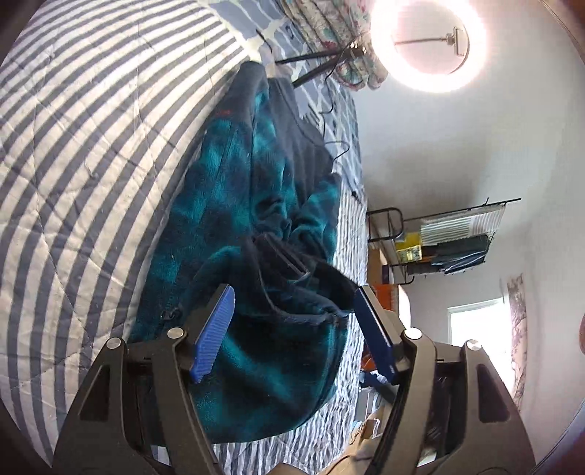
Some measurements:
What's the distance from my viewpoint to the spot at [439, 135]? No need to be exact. 142 cm
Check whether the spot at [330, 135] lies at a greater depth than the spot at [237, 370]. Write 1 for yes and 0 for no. 1
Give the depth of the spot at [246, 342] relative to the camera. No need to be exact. 17 cm
